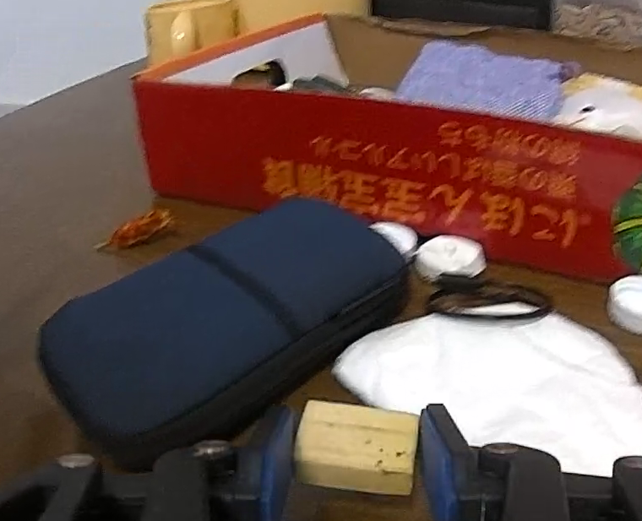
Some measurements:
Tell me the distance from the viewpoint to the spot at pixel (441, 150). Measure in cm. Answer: Estimated at 26.3 centimeters.
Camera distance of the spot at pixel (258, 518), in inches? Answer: It's roughly 3.7 inches from the lens.
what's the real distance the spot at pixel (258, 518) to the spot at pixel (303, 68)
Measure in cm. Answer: The distance is about 42.3 centimeters.
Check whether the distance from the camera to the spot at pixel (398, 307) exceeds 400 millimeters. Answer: No.
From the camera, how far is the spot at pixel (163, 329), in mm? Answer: It's 198 millimeters away.
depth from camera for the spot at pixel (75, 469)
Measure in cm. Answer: Maybe 8.8 centimeters.
